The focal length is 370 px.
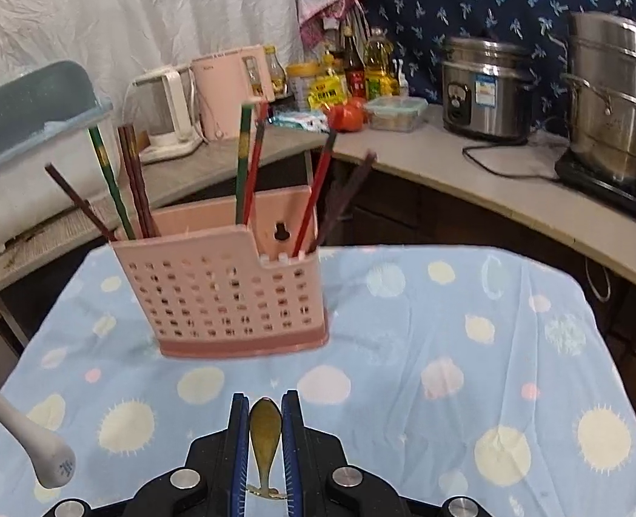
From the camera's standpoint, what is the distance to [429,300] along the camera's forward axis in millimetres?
406

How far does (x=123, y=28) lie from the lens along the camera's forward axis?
0.745 meters

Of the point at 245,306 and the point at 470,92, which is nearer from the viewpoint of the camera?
the point at 245,306

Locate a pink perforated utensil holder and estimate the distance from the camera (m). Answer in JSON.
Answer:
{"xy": [228, 300], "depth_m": 0.333}

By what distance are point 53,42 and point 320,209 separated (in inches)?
33.52

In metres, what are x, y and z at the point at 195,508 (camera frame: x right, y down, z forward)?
(-0.024, 0.050, 0.061)

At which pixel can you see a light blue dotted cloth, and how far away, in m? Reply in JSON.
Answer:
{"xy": [476, 391], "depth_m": 0.302}

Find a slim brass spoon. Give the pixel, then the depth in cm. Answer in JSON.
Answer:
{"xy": [265, 440], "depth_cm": 11.1}

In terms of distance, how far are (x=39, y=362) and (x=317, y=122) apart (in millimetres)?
822

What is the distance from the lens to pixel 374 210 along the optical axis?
3.219 ft

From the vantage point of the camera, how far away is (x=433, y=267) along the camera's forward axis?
44.1cm

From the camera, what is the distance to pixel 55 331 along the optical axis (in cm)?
41.2

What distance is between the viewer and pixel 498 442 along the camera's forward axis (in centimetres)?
25.4

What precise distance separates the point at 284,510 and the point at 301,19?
1.302 meters

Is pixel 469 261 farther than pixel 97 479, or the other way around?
pixel 469 261

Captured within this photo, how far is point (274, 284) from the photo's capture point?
32.8 centimetres

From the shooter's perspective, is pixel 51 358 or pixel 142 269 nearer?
pixel 142 269

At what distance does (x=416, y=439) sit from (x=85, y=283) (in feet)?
1.625

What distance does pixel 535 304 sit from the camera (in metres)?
0.377

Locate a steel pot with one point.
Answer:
[628, 100]

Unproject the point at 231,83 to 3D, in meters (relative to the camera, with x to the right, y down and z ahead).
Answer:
(-0.194, -0.435, 0.836)
